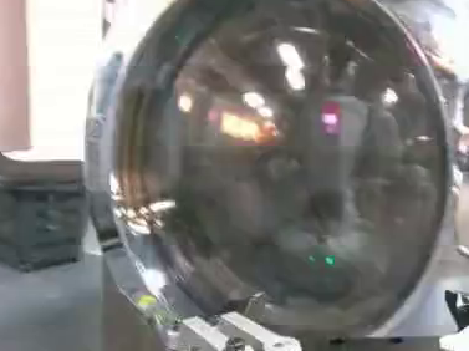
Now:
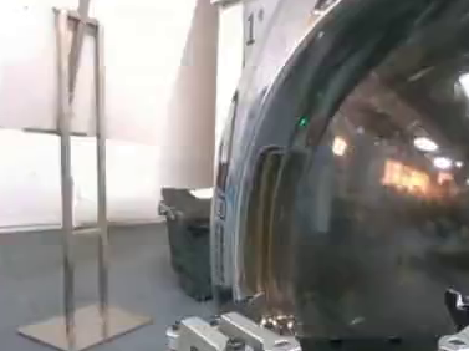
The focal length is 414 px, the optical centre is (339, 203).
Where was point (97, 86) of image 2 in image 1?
out of view
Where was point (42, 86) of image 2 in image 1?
out of view
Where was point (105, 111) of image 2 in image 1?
out of view
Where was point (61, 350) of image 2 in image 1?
out of view
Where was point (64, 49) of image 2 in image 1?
out of view
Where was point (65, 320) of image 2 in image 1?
out of view
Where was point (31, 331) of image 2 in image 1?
out of view
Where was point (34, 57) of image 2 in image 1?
out of view
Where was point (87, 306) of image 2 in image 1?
out of view
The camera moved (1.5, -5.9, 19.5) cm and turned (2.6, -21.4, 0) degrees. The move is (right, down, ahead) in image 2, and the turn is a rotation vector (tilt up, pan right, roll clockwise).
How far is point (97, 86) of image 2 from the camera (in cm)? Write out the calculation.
In image 1: out of view, so can't triangulate
Depth by eye ≈ 141.7 cm
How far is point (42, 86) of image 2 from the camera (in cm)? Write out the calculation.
In image 1: out of view, so can't triangulate
Depth by eye ≈ 128.0 cm
